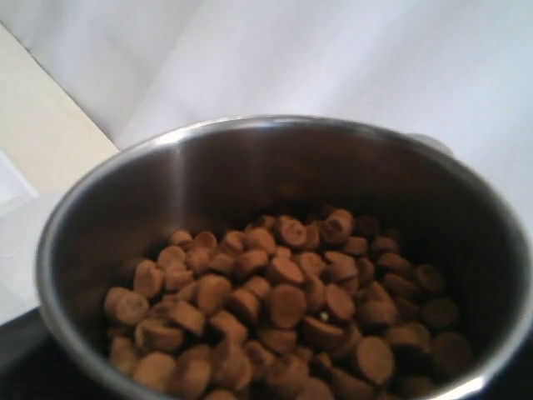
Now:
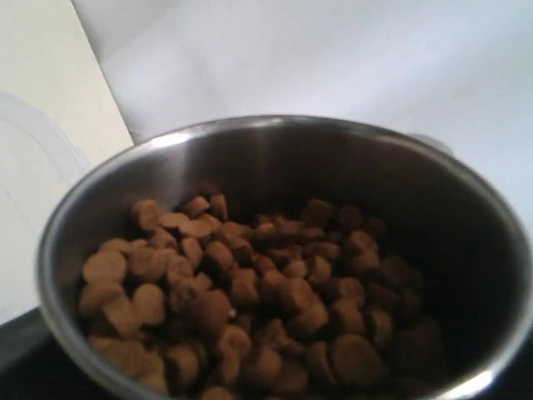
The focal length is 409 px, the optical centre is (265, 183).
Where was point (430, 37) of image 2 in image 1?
[353, 29]
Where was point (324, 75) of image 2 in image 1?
[286, 87]
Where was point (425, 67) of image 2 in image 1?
[359, 53]
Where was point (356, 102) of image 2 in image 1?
[318, 99]
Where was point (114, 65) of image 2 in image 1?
[125, 139]
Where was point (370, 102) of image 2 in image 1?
[328, 95]
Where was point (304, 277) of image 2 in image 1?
on the gripper
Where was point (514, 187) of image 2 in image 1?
[462, 120]
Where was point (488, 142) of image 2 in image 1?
[428, 92]
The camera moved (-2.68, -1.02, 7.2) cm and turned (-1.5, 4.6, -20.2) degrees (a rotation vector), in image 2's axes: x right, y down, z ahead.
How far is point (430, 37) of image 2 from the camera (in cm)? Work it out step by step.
Same point in image 1: (353, 29)
Lens distortion: small
With the camera's turn undone = (353, 29) rotated by (1.5, -4.6, 20.2) degrees = (369, 54)
Parallax in x = 369 - 430 = -61 px
Pixels from centre = 369 - 265 = 104 px
Depth = (focal length * move right - pixels from centre * move ahead) / parallax = (409 * (-2.68) - 104 * 7.2) / (-61) = (-1096.12 - 748.8) / (-61) = -1844.92 / (-61) = 30.2 cm
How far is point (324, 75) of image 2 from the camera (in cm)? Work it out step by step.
Same point in image 1: (286, 87)
Lens distortion: small
With the camera's turn undone = (286, 87) rotated by (1.5, -4.6, 20.2) degrees = (288, 84)
Parallax in x = 288 - 324 = -36 px
Pixels from centre = 288 - 265 = 23 px
Depth = (focal length * move right - pixels from centre * move ahead) / parallax = (409 * (-2.68) - 23 * 7.2) / (-36) = (-1096.12 - 165.6) / (-36) = -1261.72 / (-36) = 35.0 cm
